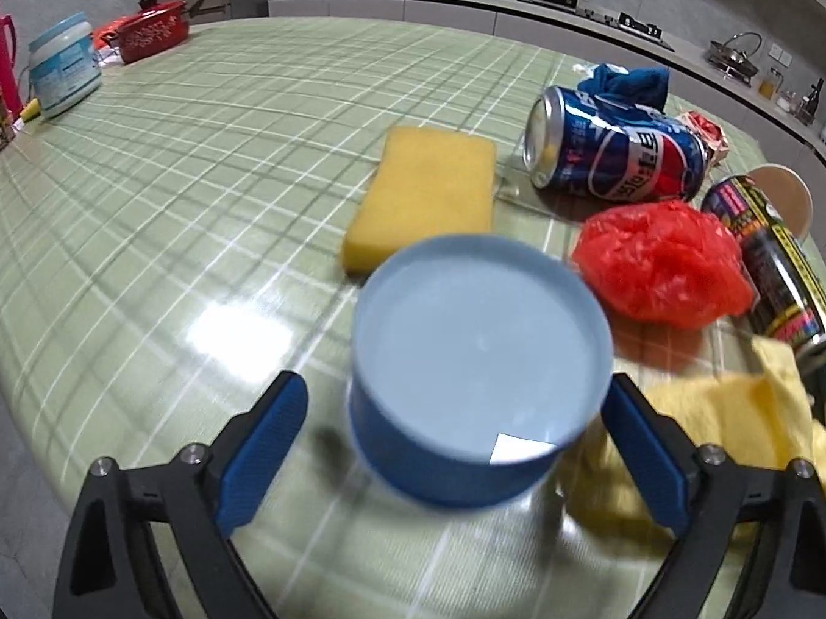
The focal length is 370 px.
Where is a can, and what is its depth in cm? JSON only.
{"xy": [605, 147], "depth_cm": 17.8}
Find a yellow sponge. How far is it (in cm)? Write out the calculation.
Pixel: (431, 185)
Edge pixels: (364, 199), (491, 205)
Size in the image = √((491 − 364)² + (205 − 199)²) = 127 px
True size ≈ 5.9 cm
Depth = focal length × true size ÷ size in the image = 370 × 5.9 ÷ 127 = 17.2 cm
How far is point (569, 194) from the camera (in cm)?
22.3
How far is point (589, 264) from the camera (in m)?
0.151
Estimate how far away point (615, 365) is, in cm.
14.6
